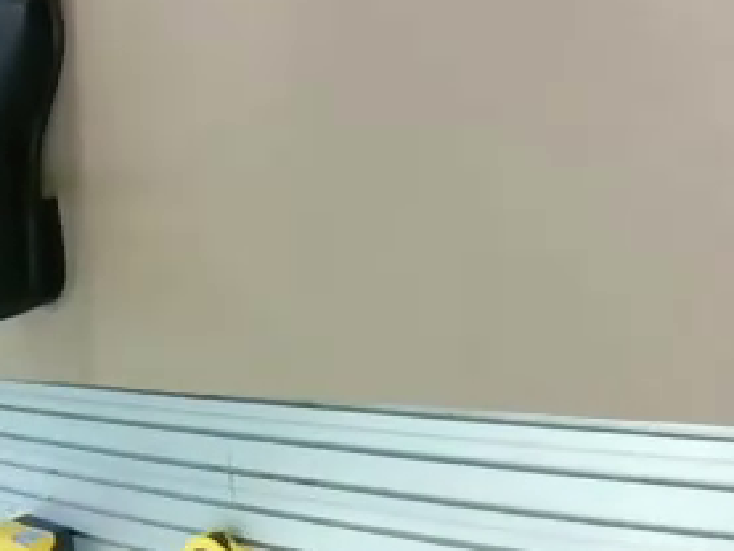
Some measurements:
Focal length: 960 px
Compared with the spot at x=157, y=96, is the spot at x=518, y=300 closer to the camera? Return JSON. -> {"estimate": true}
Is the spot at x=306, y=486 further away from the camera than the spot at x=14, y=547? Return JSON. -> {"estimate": false}
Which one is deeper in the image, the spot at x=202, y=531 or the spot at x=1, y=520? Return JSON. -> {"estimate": "spot at x=1, y=520"}
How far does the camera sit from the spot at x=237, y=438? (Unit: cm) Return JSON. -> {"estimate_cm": 74.1}
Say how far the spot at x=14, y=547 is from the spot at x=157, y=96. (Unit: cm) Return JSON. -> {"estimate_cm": 51.3}
